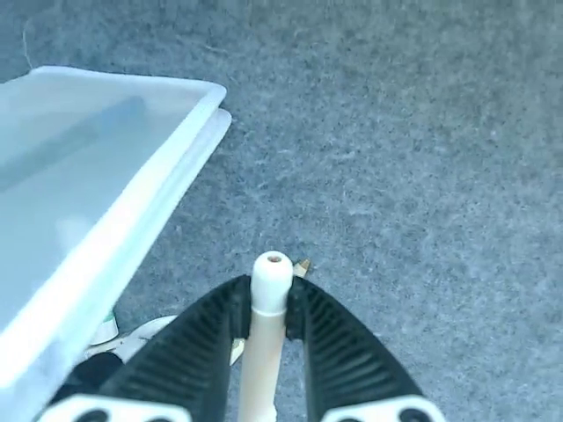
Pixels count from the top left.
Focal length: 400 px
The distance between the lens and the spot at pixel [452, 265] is 9.7 inches.
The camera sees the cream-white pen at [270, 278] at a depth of 4.7 inches.
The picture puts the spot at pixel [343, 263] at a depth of 9.9 inches.
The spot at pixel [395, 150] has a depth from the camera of 9.4 inches.
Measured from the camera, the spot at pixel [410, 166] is 9.5 inches away.
